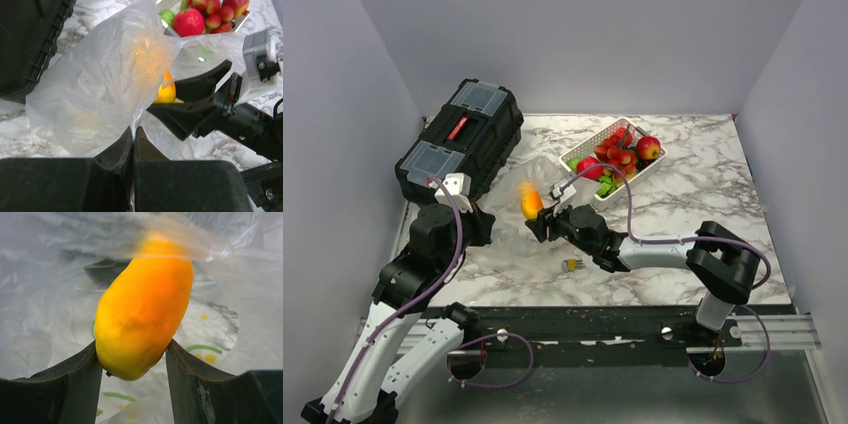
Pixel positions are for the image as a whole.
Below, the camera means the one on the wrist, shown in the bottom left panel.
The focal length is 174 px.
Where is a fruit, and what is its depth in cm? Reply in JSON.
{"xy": [143, 304], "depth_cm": 10.5}
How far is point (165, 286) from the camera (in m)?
0.113
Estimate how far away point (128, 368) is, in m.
0.107
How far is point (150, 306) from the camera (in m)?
0.106
